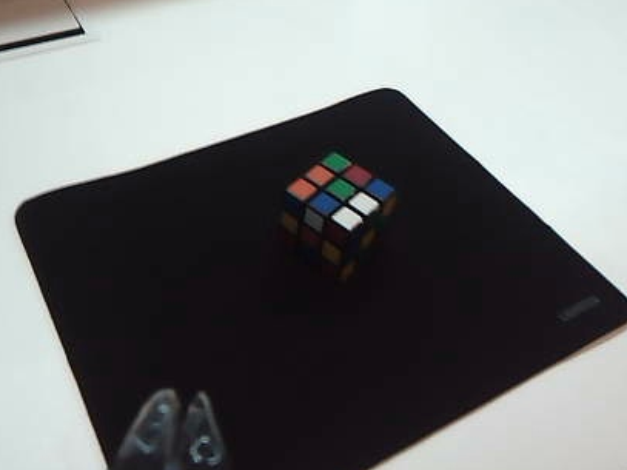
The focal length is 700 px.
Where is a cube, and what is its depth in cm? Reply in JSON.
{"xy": [336, 207], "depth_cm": 47.0}
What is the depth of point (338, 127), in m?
0.622
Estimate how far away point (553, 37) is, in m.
0.749
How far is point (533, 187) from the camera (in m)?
0.580
